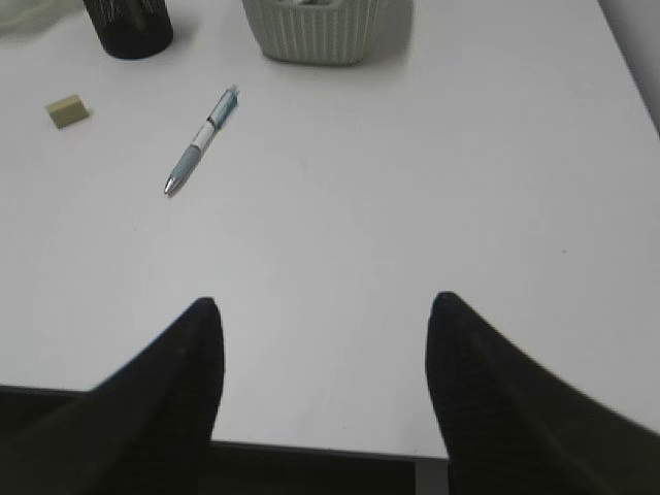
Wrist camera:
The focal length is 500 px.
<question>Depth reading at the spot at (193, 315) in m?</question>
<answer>Approximately 0.106 metres.</answer>
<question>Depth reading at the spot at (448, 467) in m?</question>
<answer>Approximately 0.312 metres.</answer>
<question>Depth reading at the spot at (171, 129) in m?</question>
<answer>Approximately 0.475 metres.</answer>
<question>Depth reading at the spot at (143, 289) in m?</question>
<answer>Approximately 0.375 metres.</answer>
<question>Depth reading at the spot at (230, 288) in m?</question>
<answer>Approximately 0.375 metres.</answer>
